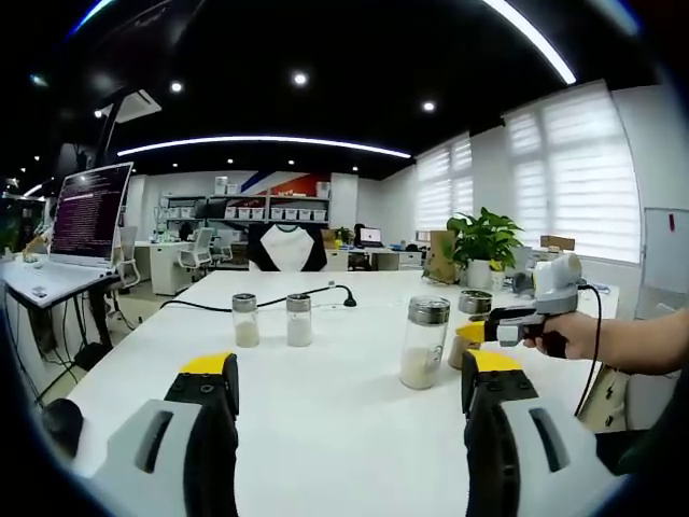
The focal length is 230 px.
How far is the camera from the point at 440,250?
101.8 cm

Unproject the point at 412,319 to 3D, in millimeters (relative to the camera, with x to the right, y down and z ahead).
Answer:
(73, 77, 259)

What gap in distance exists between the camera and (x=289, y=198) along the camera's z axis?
4.996 metres

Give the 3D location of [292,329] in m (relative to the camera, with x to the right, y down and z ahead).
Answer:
(-0.104, 0.127, 0.369)

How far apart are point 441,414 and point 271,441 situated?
0.623 ft

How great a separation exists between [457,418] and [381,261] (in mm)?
3668

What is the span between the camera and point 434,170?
145.29 inches

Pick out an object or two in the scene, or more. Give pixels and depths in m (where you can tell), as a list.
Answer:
- potted plant (481,239): 0.828 m
- taller bottle (422,341): 0.252 m
- black cable (272,303)
- monitor (92,212)

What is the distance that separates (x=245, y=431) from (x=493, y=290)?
987 millimetres

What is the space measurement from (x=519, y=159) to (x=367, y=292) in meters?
2.569

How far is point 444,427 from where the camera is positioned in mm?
180

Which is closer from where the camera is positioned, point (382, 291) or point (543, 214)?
point (382, 291)

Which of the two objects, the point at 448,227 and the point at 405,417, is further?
the point at 448,227

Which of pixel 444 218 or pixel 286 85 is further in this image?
pixel 444 218

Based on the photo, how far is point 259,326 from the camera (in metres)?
0.435

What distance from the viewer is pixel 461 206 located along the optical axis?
10.013 ft

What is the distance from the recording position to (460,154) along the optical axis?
300.1 cm

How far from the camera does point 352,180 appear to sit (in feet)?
17.825
